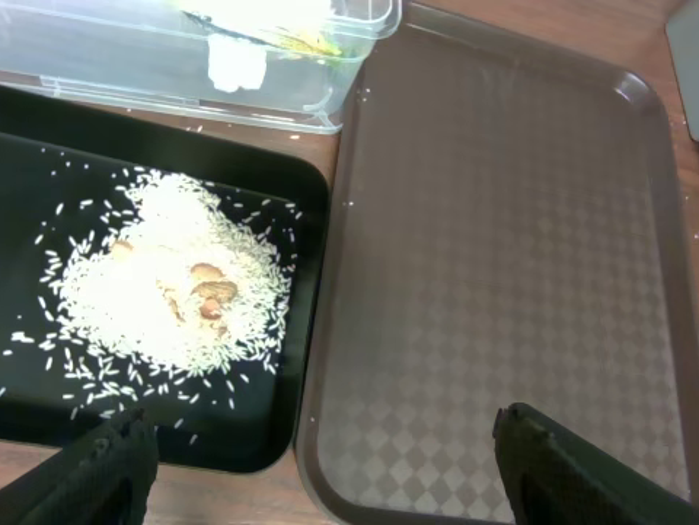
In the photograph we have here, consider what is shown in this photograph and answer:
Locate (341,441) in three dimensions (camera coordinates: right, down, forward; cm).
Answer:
(-0.5, 10.9, 28.7)

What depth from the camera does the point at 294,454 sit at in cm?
27.5

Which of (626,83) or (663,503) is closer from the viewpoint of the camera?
(663,503)

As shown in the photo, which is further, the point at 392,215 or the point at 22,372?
the point at 392,215

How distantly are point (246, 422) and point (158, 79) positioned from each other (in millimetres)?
232

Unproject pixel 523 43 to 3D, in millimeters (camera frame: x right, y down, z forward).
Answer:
(156, -198, 435)

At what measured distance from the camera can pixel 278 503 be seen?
0.268m

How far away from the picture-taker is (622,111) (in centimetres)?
45.5

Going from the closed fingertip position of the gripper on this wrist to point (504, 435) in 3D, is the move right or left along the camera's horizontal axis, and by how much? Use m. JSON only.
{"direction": "right", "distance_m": 0.037}

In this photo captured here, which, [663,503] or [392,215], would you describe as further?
[392,215]

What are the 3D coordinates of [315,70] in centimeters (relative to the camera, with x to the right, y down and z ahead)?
(-2.3, -12.6, 31.0)

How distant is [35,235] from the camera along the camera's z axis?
27.5cm

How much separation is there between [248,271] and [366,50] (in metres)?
0.157

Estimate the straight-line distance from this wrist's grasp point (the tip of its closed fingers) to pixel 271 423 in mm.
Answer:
199

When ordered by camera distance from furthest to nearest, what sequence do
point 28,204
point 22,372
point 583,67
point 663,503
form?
point 583,67 > point 28,204 > point 22,372 > point 663,503

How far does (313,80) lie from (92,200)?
0.542 feet

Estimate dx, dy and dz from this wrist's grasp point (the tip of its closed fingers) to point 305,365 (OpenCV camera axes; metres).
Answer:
(-0.020, 0.027, 0.186)

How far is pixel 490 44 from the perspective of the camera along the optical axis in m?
0.431

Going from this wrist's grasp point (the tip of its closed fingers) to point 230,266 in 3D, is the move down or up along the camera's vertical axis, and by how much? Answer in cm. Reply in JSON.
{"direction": "up", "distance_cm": 3.2}

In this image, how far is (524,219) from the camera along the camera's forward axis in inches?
15.05

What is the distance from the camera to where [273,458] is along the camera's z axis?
244 millimetres

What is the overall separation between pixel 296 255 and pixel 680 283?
0.322 m

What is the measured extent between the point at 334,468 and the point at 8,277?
22.3 cm

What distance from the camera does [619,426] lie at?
344 millimetres

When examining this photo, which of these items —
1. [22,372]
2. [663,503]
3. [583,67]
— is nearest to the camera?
[663,503]

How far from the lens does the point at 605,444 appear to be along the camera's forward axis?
33.6 centimetres

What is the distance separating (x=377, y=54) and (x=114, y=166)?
9.02 inches
